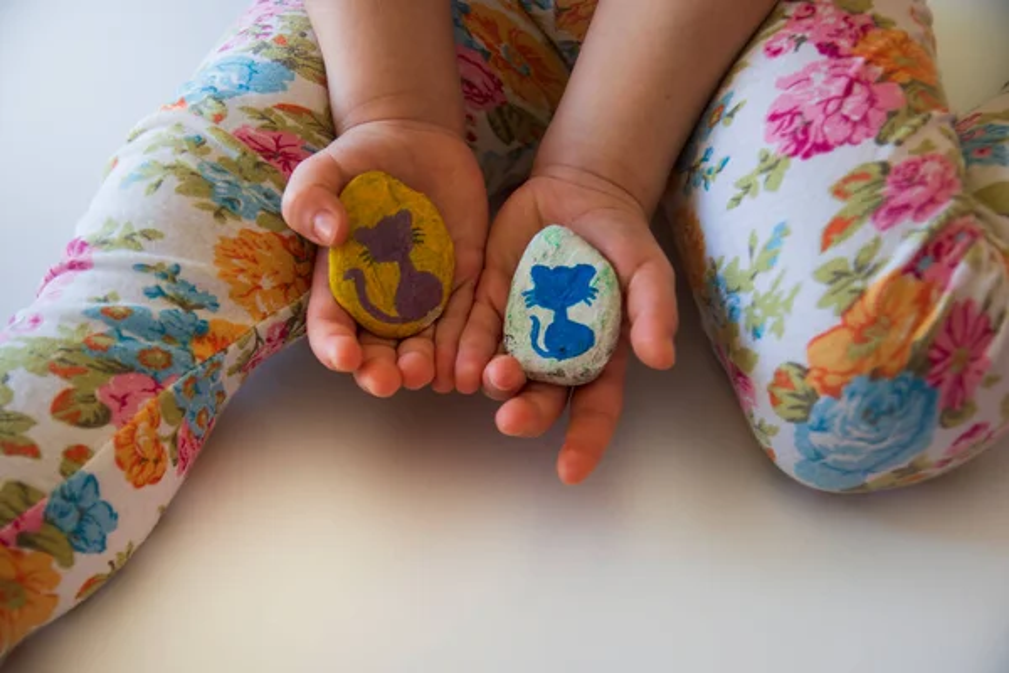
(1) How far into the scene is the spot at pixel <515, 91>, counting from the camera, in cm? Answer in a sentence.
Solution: The camera is 59.2 centimeters from the spot at pixel <515, 91>.
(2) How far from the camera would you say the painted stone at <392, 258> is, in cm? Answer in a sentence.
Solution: The depth is 49.7 centimeters.
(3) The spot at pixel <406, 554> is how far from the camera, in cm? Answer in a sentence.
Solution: I'd say 47.6 centimeters.
